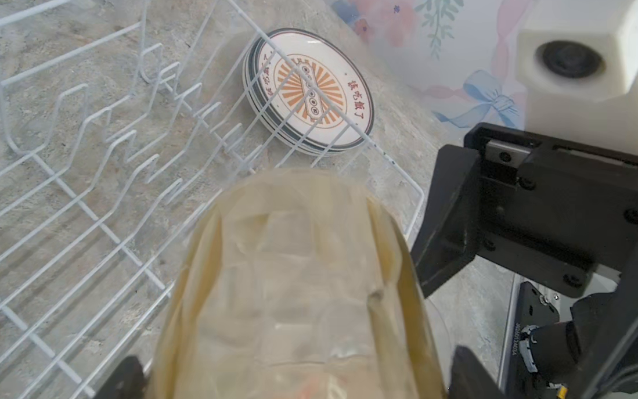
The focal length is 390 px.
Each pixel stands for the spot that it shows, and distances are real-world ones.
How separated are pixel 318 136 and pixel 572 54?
0.343 m

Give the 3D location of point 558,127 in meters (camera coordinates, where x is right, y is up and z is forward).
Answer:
(0.111, 0.033, 0.192)

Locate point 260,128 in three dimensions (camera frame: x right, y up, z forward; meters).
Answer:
(-0.074, 0.084, 0.475)

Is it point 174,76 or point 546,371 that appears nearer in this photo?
point 174,76

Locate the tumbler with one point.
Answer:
(295,309)

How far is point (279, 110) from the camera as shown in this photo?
450mm

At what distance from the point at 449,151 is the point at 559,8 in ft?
0.273

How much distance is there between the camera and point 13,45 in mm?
341

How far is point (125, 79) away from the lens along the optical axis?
39.4cm

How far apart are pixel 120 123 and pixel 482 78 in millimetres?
588

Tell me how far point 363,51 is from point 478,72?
0.200 meters

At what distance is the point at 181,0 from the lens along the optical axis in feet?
1.587

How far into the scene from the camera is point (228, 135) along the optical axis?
43.9 centimetres

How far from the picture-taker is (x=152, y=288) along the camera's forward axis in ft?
1.103

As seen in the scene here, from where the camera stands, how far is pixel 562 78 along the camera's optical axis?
150 millimetres

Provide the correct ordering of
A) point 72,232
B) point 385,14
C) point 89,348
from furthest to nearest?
point 385,14 → point 72,232 → point 89,348

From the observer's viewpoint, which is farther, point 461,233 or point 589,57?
point 461,233

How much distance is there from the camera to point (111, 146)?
0.355 m
